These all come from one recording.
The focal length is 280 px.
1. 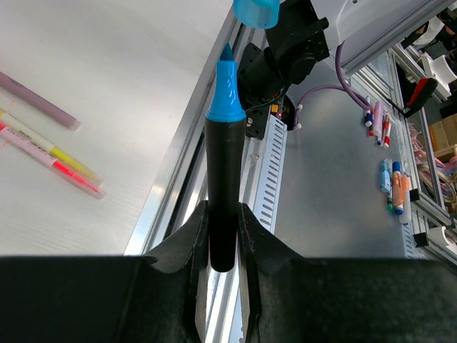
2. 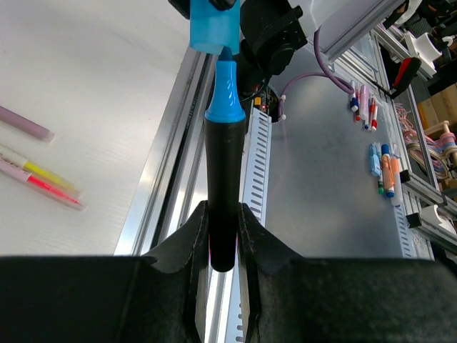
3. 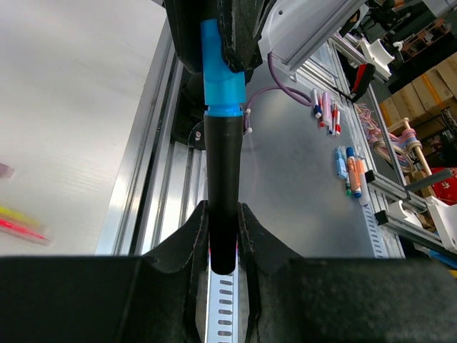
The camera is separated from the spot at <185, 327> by 6.8 cm.
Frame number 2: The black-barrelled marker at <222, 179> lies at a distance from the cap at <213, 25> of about 5.6 cm.
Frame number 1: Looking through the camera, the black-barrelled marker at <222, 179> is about 11.2 cm away.
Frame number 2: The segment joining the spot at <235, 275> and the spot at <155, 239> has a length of 10.2 cm.
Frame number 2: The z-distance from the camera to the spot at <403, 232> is 56.6 cm.
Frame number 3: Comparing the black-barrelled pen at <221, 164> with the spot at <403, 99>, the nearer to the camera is the black-barrelled pen at <221, 164>.
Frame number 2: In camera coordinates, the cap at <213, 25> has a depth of 9.7 cm.
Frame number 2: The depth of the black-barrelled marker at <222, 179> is 11.3 cm.
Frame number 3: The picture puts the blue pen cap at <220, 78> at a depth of 10.3 cm.
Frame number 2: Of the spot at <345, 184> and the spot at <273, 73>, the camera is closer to the spot at <273, 73>.
